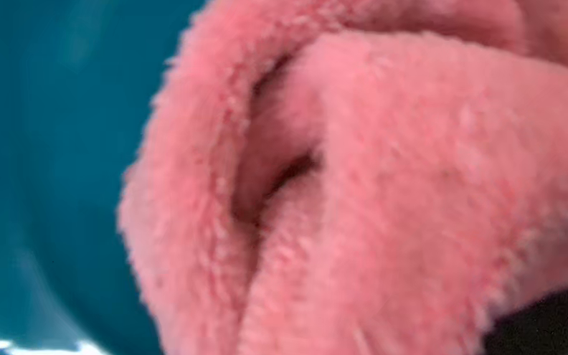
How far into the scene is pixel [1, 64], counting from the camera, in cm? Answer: The camera is 10.9 cm from pixel [1, 64].
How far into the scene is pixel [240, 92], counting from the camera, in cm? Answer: The camera is 7.1 cm from pixel [240, 92].
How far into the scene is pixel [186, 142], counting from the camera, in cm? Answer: The camera is 7.1 cm from pixel [186, 142].
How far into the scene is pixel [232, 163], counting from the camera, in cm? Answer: The camera is 7.3 cm from pixel [232, 163].
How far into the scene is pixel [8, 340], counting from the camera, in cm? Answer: The camera is 10.9 cm from pixel [8, 340].
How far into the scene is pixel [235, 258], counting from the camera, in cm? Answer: The camera is 7.3 cm from pixel [235, 258].
